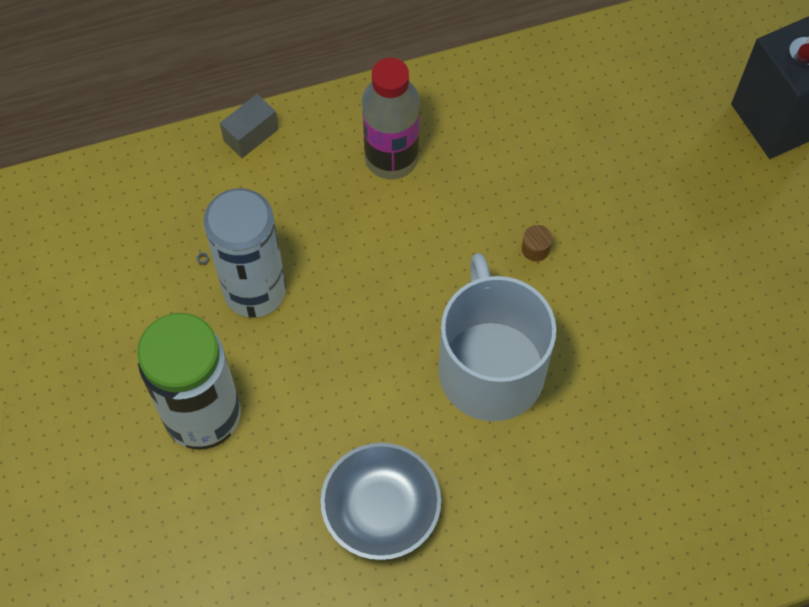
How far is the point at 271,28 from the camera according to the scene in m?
2.320

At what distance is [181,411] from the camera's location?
1.033 m

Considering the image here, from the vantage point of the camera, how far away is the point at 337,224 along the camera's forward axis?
1.203m

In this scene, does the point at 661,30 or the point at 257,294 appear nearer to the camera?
the point at 257,294

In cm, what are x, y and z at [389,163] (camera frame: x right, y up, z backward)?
(-1.3, 12.0, -119.6)

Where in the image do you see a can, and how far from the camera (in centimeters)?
[245,251], 105.2 centimeters

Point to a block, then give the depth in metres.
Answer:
[249, 126], 1.209 metres

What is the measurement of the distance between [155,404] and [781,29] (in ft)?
1.961

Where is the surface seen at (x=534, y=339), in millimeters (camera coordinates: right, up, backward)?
(107, -29, -1142)

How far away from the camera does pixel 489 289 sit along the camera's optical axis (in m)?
1.099

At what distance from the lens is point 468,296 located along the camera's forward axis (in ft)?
3.600

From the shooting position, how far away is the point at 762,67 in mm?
1173

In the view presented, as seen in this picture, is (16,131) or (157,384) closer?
(157,384)

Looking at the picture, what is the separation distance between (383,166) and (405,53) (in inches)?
44.69

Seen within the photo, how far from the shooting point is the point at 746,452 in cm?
111.8

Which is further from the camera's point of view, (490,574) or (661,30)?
(661,30)

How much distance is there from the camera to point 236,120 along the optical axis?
121.1cm

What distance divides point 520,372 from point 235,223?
0.267m

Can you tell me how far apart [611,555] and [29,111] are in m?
1.486
